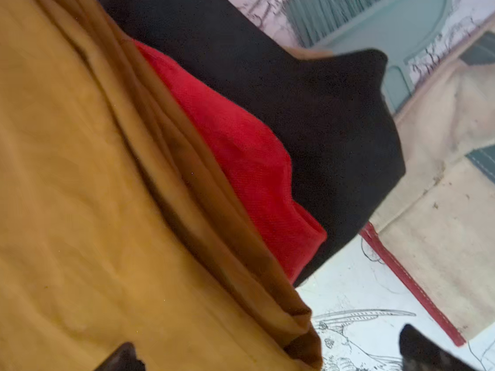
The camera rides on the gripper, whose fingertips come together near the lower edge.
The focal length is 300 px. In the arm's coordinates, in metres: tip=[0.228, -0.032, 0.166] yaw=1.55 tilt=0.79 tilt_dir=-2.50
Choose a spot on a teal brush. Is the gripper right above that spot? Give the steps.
Teal brush: pixel (377, 1)
Spot straight below the gripper: (379, 287)
Offset right in the image ~ 0.010 m
Offset up in the image ~ 0.213 m
Image right, in the arm's axes = (cos(yaw), sin(yaw)) = (cos(1.55), sin(1.55)) = (0.021, 1.000)
Image up, in the arm's axes = (-sin(yaw), cos(yaw)) = (-1.000, 0.021)
Move = offset right * image right + offset up * image up = 0.010 * (0.021, 1.000) + 0.213 * (-1.000, 0.021) = (-0.213, 0.014) m
Target = tip + move = (0.228, -0.032) + (-0.213, 0.014) = (0.015, -0.018) m
Length of the move = sqrt((-0.213)**2 + 0.014**2) = 0.213 m
Lined up (within 0.02 m)? 0.213 >= 0.02, so no
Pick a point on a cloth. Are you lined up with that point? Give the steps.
Cloth: pixel (75, 234)
Spot straight below the gripper: (379, 287)
Offset right in the image ~ -0.120 m
Offset up in the image ~ 0.036 m
Image right, in the arm's axes = (cos(yaw), sin(yaw)) = (cos(1.55), sin(1.55)) = (0.021, 1.000)
Image up, in the arm's axes = (-sin(yaw), cos(yaw)) = (-1.000, 0.021)
Move = offset right * image right + offset up * image up = -0.120 * (0.021, 1.000) + 0.036 * (-1.000, 0.021) = (-0.039, -0.119) m
Target = tip + move = (0.228, -0.032) + (-0.039, -0.119) = (0.189, -0.151) m
Length of the move = sqrt((-0.039)**2 + (-0.119)**2) = 0.125 m
Lined up (within 0.02 m)? 0.125 >= 0.02, so no
